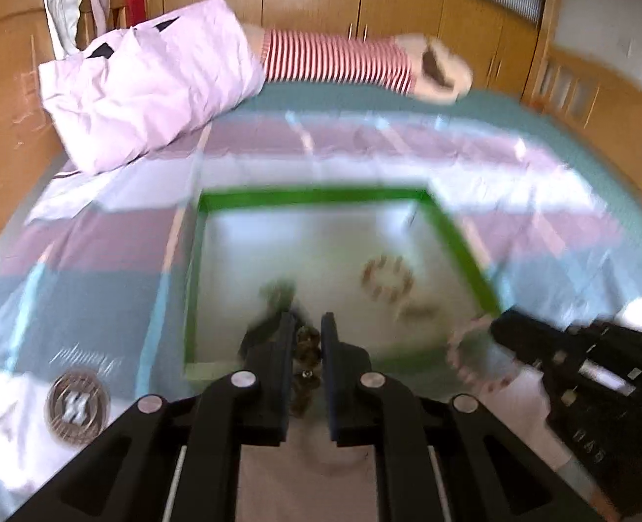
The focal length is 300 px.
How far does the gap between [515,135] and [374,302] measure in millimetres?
798

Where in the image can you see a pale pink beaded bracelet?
(473, 356)

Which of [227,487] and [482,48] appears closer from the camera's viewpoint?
[227,487]

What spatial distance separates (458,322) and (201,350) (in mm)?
261

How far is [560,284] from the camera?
36.2 centimetres

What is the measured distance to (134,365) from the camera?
237 mm

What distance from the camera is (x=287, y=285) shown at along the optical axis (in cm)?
32.3

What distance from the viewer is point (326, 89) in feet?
2.651

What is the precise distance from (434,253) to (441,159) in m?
0.304

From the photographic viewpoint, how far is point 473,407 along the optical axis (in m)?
0.065

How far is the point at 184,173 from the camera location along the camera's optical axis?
17.64 inches

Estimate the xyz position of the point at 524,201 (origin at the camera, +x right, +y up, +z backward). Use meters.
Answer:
(0.410, 0.112, -0.500)

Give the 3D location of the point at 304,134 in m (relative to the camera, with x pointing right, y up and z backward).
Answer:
(-0.032, 0.254, -0.571)

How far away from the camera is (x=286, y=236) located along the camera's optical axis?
36.9 centimetres

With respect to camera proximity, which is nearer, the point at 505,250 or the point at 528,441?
the point at 528,441

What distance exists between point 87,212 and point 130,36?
1.155ft

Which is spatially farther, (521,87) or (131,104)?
(521,87)

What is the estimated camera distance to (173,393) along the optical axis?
227mm
